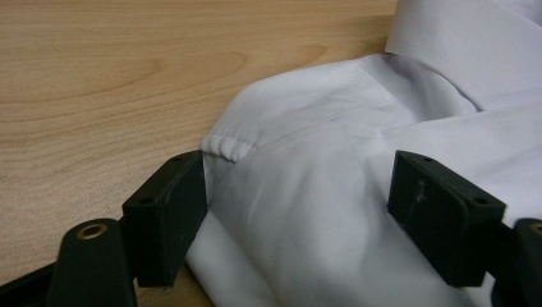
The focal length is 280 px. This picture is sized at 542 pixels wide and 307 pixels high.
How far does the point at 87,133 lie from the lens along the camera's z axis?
106mm

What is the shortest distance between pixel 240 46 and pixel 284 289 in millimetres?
119

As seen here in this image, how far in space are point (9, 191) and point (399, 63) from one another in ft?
0.603

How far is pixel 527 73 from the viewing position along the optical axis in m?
0.152

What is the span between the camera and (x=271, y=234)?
0.084 m

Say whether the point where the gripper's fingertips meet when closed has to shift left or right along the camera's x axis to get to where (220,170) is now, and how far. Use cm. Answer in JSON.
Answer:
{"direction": "left", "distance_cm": 2.7}

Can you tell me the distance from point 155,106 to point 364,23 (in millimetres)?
147

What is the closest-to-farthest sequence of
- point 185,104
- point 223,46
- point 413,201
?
point 413,201 < point 185,104 < point 223,46

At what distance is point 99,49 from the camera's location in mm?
124

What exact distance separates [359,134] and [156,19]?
0.115 meters

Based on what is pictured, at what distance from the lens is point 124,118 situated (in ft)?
0.368

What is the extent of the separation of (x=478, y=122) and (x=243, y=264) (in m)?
0.125

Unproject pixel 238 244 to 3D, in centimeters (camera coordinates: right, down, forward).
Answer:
(-1.0, 2.8, 8.6)

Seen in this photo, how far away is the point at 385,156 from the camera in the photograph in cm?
10.8

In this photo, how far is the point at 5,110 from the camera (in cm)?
10.2

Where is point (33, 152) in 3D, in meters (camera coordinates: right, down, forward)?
(-0.085, 0.000, 0.098)

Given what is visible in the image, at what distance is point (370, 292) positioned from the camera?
0.078 meters

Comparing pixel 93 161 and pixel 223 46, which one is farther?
pixel 223 46

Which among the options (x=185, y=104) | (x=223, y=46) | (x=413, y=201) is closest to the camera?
(x=413, y=201)

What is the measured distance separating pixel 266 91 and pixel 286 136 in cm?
2.8

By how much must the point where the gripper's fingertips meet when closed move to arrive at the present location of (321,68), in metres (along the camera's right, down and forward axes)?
(0.016, -0.051, 0.027)

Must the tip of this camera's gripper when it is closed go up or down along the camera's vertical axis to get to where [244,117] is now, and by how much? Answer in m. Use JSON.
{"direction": "up", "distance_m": 0.022}

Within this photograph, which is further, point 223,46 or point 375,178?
point 223,46

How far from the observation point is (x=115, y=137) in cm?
10.8

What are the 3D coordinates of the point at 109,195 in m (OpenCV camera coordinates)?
(-0.058, 0.015, 0.098)

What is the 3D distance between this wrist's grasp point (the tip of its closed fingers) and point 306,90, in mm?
40

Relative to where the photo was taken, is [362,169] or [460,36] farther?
[460,36]
